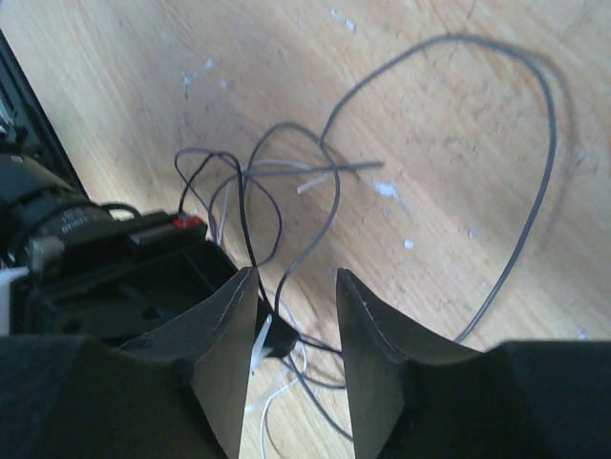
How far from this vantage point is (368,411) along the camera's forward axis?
0.309ft

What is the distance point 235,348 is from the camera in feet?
0.354

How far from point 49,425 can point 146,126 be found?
354 mm

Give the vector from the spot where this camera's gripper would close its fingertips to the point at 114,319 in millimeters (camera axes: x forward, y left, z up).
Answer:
(13, 79, -20)

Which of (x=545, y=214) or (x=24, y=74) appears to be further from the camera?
(x=24, y=74)

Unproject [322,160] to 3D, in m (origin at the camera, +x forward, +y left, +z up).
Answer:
(0.247, -0.010, 0.047)

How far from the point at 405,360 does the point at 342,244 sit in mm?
180

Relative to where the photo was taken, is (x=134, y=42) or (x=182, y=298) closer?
(x=182, y=298)

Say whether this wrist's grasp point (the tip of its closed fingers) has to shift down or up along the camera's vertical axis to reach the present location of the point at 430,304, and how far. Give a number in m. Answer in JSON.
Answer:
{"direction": "down", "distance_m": 0.024}

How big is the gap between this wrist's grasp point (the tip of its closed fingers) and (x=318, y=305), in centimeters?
11.0

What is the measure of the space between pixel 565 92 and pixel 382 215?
4.26 inches

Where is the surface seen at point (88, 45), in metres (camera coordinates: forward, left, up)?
(0.395, 0.234, 0.198)

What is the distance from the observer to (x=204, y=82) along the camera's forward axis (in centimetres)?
30.3

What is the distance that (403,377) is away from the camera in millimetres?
63

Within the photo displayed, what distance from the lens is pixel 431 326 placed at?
21.3 centimetres

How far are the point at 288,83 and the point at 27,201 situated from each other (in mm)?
174

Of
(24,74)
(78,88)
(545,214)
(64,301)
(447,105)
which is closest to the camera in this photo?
(64,301)

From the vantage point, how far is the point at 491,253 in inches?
7.70

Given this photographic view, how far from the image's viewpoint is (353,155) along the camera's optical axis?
23.5 centimetres

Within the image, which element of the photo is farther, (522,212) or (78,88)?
(78,88)

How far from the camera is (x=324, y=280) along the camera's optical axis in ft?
0.821

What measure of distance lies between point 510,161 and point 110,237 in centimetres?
20.3

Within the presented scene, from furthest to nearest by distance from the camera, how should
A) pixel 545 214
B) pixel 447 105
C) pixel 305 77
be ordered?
pixel 305 77
pixel 447 105
pixel 545 214

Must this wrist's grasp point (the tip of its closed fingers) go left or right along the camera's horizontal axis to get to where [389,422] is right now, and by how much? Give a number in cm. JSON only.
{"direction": "right", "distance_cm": 2.2}

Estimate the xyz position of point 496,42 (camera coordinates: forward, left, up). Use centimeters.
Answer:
(19.0, -9.7, 9.7)

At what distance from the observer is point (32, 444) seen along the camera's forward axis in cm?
3.3

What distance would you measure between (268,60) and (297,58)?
0.025m
